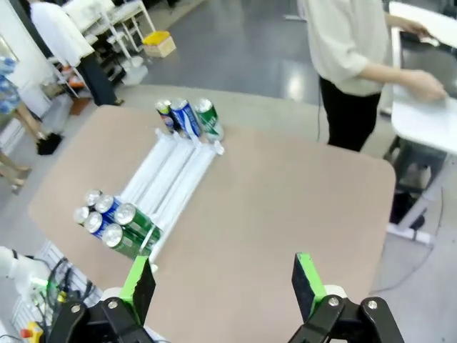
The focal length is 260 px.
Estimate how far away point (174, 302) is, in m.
0.529
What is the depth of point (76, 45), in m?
1.803
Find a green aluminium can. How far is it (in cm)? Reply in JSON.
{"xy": [205, 110], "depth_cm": 64.7}
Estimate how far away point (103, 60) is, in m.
2.901
